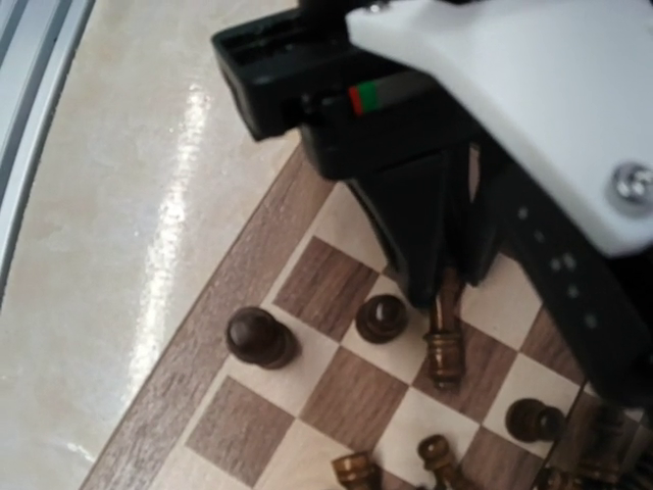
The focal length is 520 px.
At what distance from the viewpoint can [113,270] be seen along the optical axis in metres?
0.223

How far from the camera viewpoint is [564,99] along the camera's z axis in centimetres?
6.6

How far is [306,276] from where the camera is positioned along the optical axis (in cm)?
19.6

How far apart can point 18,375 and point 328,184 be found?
0.162 meters

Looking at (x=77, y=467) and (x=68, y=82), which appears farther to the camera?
(x=68, y=82)

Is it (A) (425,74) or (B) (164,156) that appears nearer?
(A) (425,74)

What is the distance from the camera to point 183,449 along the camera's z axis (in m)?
0.180

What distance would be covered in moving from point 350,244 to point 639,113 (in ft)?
0.465

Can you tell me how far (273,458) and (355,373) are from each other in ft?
0.141

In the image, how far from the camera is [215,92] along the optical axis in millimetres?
244

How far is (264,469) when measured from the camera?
178 millimetres

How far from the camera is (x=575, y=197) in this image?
6.3 centimetres

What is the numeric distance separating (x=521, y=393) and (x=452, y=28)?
0.146 meters

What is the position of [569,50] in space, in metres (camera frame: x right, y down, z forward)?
(0.035, -0.027, 0.067)

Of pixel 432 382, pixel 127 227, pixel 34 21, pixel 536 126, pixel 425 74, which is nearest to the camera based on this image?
pixel 536 126

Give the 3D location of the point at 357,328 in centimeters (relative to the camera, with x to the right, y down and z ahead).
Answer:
(1.3, 2.9, 18.3)

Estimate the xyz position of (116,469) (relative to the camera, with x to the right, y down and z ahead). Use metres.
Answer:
(-0.077, 0.084, 0.179)

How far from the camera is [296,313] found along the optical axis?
192mm

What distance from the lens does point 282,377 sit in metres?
0.186

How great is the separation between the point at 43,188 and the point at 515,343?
22.2cm

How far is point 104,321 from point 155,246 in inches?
1.57

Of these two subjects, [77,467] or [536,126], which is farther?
[77,467]

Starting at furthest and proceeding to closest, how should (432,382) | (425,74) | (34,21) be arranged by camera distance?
1. (34,21)
2. (432,382)
3. (425,74)
